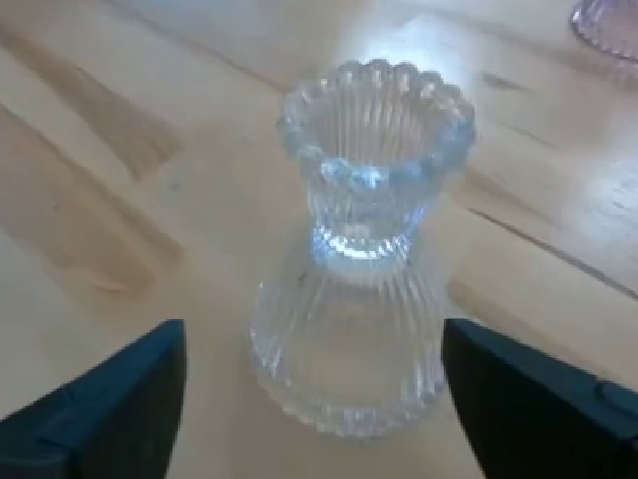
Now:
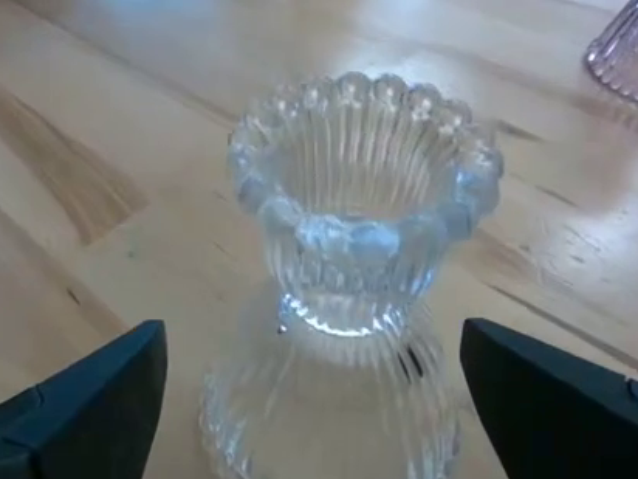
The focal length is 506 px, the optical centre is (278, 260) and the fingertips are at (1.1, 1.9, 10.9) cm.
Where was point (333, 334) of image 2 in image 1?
[354, 255]
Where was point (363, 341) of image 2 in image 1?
[377, 261]
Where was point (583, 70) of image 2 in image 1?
[567, 28]
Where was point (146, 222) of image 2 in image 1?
[185, 162]
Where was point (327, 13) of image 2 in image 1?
out of view
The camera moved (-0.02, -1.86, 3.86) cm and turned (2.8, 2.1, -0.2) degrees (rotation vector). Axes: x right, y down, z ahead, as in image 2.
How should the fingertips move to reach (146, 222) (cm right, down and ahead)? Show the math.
Match in image 1: (185, 162)
Lens distortion: small
Corrected for the turn = (185, 162) rotated by (-2.8, -2.1, 0.2) degrees = (167, 186)
Parallax in y = 186 − 222 = -36 px
Pixels from centre = 186 − 260 = -74 px
Depth = (focal length × move down − pixels from centre × move ahead) ÷ parallax = (506 × (-1.86) − (-74) × 3.86) ÷ (-36) = (-941.16 − (-285.64)) ÷ (-36) = -655.52 ÷ (-36) = 18.2 cm
Right of the camera = (x − centre x) × depth ÷ focal length = (146 − 278) × 18.2 ÷ 506 = -4.7 cm
Down from the camera = (y − centre y) × depth ÷ focal length = (222 − 260) × 18.2 ÷ 506 = -1.4 cm
From the fingertips = (right, down, depth) − fingertips = (-4.7, -1.4, 18.2) − (1.1, 1.9, 10.9) = (-5.8, -3.3, 7.3) cm
If I closed now, would that point be between the fingertips? no
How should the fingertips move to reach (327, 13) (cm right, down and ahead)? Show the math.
Match in image 1: out of view, so can't triangulate
Depth by eye ≈ 29.2 cm
Right of the camera = (x − centre x) × depth ÷ focal length = (327 − 278) × 29.2 ÷ 506 = 2.8 cm
Down from the camera = (y − centre y) × depth ÷ focal length = (13 − 260) × 29.2 ÷ 506 = -14.3 cm
From the fingertips = (right, down, depth) − fingertips = (2.8, -14.3, 29.2) − (1.1, 1.9, 10.9) = (1.7, -16.2, 18.3) cm
If I closed now, would that point be between the fingertips? no
